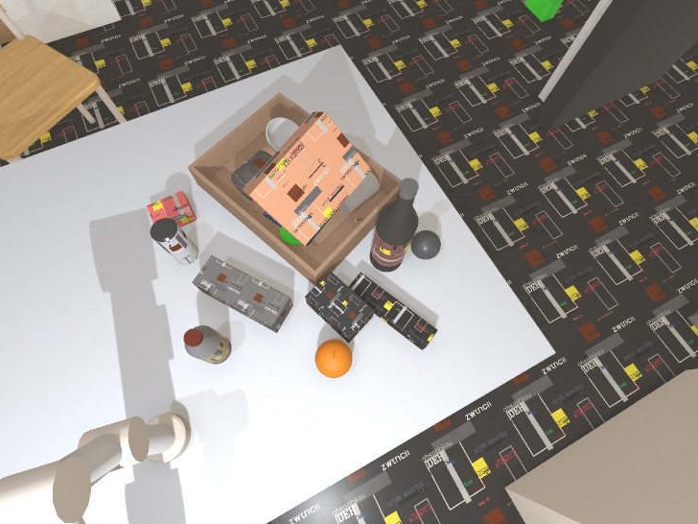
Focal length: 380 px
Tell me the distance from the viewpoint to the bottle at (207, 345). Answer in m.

Around 0.680 m.

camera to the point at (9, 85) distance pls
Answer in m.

Around 1.344 m.

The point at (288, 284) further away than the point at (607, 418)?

Nope.

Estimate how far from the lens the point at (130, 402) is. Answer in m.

Around 0.753 m.

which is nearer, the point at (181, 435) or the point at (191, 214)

The point at (181, 435).

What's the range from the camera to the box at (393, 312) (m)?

Around 0.797 m.

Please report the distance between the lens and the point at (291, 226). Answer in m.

Around 0.778 m.

